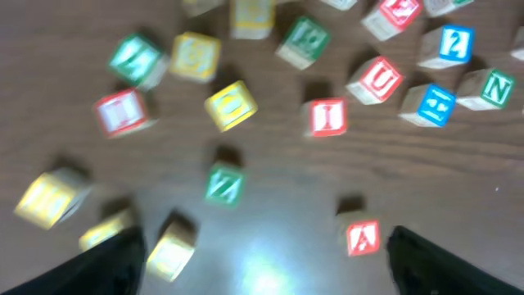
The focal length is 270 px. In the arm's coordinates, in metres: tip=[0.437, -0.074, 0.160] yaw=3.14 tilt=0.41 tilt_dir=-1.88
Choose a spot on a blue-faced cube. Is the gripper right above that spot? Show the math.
Blue-faced cube: at (446, 52)
Where the gripper would land: (242, 176)
Error right in the image: about 0.183 m
Error up in the image: about 0.111 m
Image right, in the arm's axes = (cos(yaw), sin(yaw)) = (cos(3.14), sin(3.14)) = (-1.000, 0.002)
Image up, in the arm's axes = (-sin(yaw), cos(yaw)) = (-0.002, -1.000)
Move = error right * image right + error up * image up = 0.183 * (-1.000, 0.002) + 0.111 * (-0.002, -1.000) = (-0.183, -0.111) m
Target = tip + move = (0.437, -0.074) + (-0.183, -0.111) = (0.254, -0.185) m
Distance to move = sqrt((-0.183)^2 + (-0.111)^2) = 0.214 m
Lined up (within 0.02 m)? 0.214 >= 0.02, so no
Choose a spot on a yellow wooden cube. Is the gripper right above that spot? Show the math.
Yellow wooden cube: at (230, 106)
Where the gripper would land: (242, 176)
Error right in the image: about -0.010 m
Error up in the image: about 0.059 m
Image right, in the arm's axes = (cos(yaw), sin(yaw)) = (cos(3.14), sin(3.14)) = (-1.000, 0.002)
Image up, in the arm's axes = (-sin(yaw), cos(yaw)) = (-0.002, -1.000)
Move = error right * image right + error up * image up = -0.010 * (-1.000, 0.002) + 0.059 * (-0.002, -1.000) = (0.010, -0.059) m
Target = tip + move = (0.437, -0.074) + (0.010, -0.059) = (0.447, -0.133) m
Distance to move = sqrt(0.010^2 + (-0.059)^2) = 0.060 m
Lined up (within 0.02 m)? 0.060 >= 0.02, so no
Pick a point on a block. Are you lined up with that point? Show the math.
Block: at (300, 48)
Where the gripper would land: (242, 176)
Error right in the image: about 0.048 m
Error up in the image: about 0.108 m
Image right, in the arm's axes = (cos(yaw), sin(yaw)) = (cos(3.14), sin(3.14)) = (-1.000, 0.002)
Image up, in the arm's axes = (-sin(yaw), cos(yaw)) = (-0.002, -1.000)
Move = error right * image right + error up * image up = 0.048 * (-1.000, 0.002) + 0.108 * (-0.002, -1.000) = (-0.048, -0.108) m
Target = tip + move = (0.437, -0.074) + (-0.048, -0.108) = (0.389, -0.182) m
Distance to move = sqrt((-0.048)^2 + (-0.108)^2) = 0.118 m
Lined up (within 0.02 m)? 0.118 >= 0.02, so no
